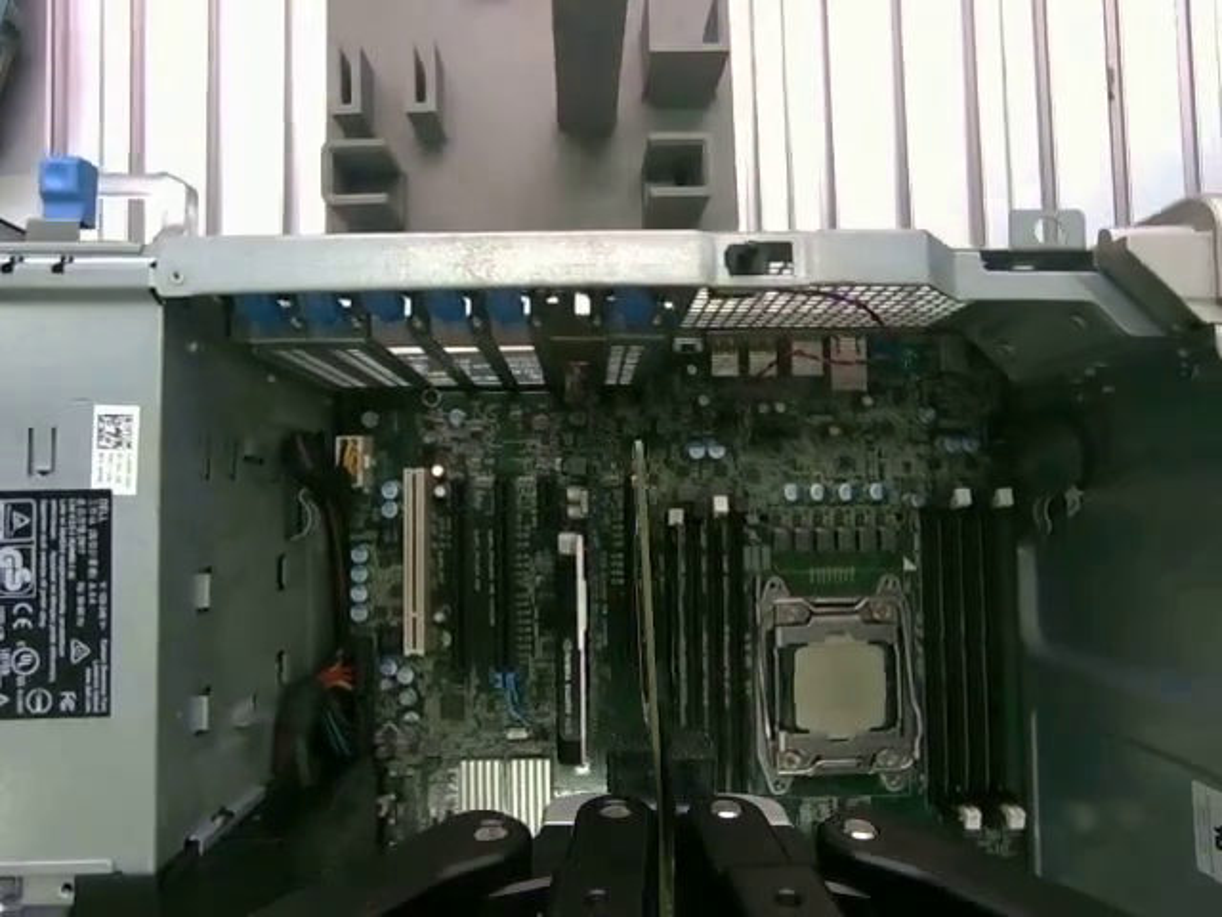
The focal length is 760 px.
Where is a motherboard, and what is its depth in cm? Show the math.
Location: (825, 511)
Opposite edges: (349, 618), (990, 591)
Size in the image = sqrt((990 - 349)**2 + (618 - 591)**2) = 642 px
True size ~ 30.5 cm
Depth = focal length * true size / size in the image = 760 * 30.5 / 642 = 36.1 cm
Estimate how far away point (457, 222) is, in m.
0.381
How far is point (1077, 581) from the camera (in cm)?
32.7
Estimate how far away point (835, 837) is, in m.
0.108
